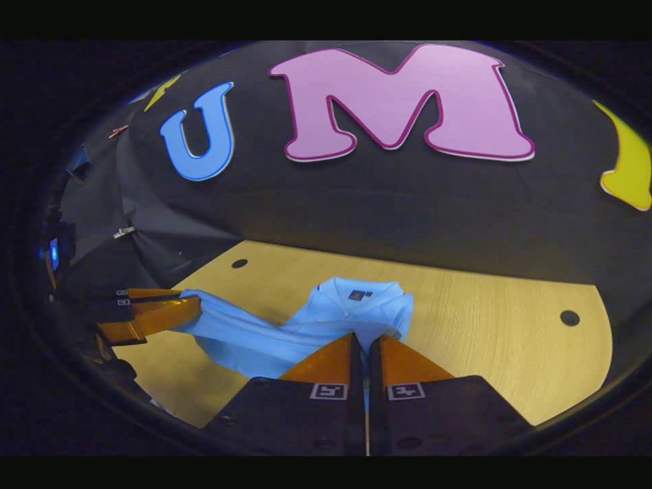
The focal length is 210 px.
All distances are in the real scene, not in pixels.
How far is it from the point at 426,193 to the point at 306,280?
0.345m

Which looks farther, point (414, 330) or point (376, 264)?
point (376, 264)

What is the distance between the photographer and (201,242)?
709mm

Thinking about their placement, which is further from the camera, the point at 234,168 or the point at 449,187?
the point at 234,168

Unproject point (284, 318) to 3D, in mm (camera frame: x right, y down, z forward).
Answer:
(-89, 167, 386)

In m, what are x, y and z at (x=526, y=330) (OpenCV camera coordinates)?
(0.366, 0.177, 0.197)

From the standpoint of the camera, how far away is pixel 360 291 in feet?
1.301

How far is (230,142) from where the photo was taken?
1.108ft

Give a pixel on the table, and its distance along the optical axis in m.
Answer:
[504,339], 0.209 m

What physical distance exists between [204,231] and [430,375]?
31.88 inches

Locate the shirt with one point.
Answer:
(253, 339)

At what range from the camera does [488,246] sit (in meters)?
0.301

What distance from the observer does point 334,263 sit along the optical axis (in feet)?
1.758

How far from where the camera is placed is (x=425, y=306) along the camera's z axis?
345 mm

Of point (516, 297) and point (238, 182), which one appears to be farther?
point (238, 182)

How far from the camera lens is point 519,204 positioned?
0.205m

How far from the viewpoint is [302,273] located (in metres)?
0.518

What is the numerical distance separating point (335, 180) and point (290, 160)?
9.7 cm

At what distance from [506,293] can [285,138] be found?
1.843ft
